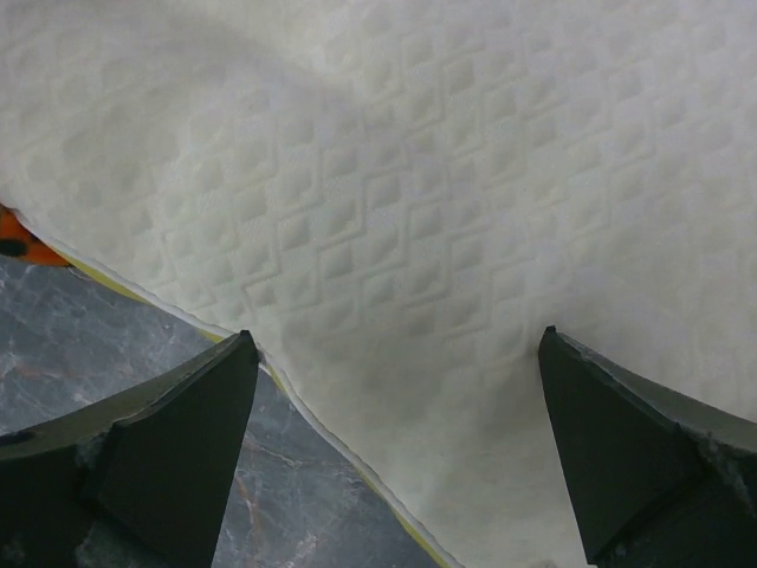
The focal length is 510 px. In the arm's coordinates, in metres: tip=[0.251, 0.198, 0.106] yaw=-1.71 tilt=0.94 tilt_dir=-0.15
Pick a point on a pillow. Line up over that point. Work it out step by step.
Pillow: at (472, 178)
Where the gripper would land: (397, 341)
Error right in the picture ≈ 0.023 m
Error up in the picture ≈ 0.051 m
Picture right, in the arm's axes = (cos(yaw), sin(yaw)) = (cos(-1.71), sin(-1.71)) = (-0.139, -0.990)
Picture up, in the arm's axes = (-sin(yaw), cos(yaw)) = (0.990, -0.139)
Move = error right · picture right + error up · picture up = 0.023 · (-0.139, -0.990) + 0.051 · (0.990, -0.139) = (0.047, -0.030) m
Goal = tip + move = (0.251, 0.198) + (0.047, -0.030) = (0.298, 0.168) m
Distance to move = √(0.047² + (-0.030)²) = 0.056 m
Lined up to begin with (within 0.02 m)? 0.056 ≥ 0.02, so no
